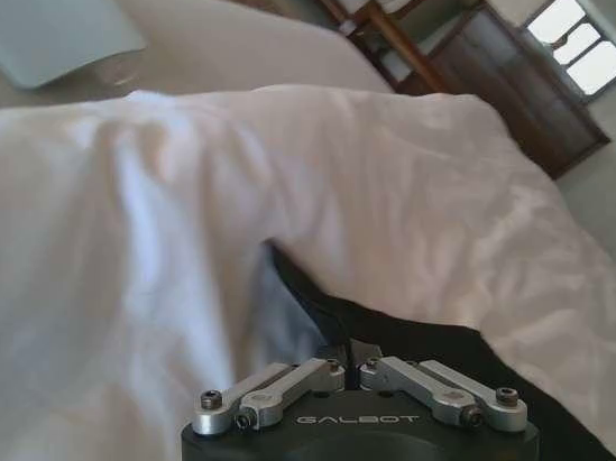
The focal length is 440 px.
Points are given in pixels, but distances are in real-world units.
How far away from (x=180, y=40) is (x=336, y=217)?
56.8 cm

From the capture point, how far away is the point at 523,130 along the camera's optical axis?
106.41 inches

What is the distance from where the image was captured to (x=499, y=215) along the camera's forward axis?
0.700 m

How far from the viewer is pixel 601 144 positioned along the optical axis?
8.320 ft

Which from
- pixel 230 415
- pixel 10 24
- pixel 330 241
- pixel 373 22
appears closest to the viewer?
pixel 230 415

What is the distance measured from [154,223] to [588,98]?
3.403 meters

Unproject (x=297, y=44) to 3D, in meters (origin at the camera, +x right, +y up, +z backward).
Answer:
(-0.025, 0.474, -1.148)

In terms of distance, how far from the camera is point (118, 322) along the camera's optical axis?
0.599ft

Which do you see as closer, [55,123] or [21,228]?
[21,228]

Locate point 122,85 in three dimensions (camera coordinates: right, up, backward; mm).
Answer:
(-229, 179, -562)

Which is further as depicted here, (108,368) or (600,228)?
(600,228)

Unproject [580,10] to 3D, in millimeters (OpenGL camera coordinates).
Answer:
(1719, 1387, -2786)

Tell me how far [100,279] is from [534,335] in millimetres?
474

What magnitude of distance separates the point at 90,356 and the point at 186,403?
0.045 meters

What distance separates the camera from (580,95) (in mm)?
2893

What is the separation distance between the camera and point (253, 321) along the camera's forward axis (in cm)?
24.5

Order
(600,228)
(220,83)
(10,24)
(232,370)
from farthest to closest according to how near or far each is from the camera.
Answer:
(600,228) > (220,83) > (10,24) > (232,370)

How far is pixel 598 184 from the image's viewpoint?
2.987 meters

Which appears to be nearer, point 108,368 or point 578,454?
point 108,368

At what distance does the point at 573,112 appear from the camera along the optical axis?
2.558 meters

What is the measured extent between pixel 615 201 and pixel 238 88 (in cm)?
312.4

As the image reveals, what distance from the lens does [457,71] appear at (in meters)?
2.802

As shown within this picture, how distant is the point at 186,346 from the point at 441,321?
0.237 meters
